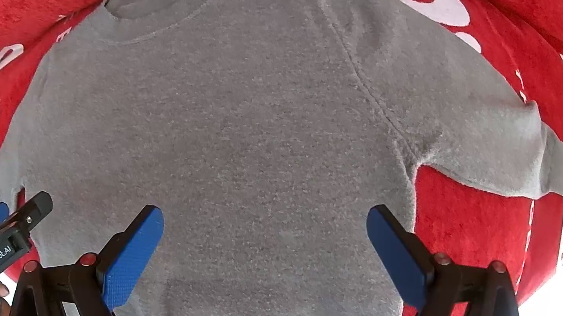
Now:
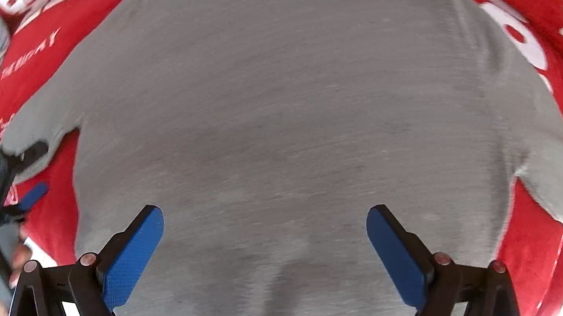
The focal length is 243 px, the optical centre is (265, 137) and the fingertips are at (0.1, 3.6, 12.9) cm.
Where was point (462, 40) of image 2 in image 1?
[320, 28]
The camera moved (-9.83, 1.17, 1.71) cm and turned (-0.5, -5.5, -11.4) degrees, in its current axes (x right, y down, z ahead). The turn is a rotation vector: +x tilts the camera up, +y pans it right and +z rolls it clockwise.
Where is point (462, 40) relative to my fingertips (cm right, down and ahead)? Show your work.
In image 1: (320, 28)
Lens distortion: too large to triangulate
Depth ≈ 15.0 cm
Right of the camera ≈ 17.6 cm
Down from the camera ≈ -8.7 cm
Offset = (right, down, depth) - fingertips = (17.6, -8.7, 15.0) - (0.1, 3.6, 12.9) = (17.5, -12.3, 2.1) cm
Between the fingers? no
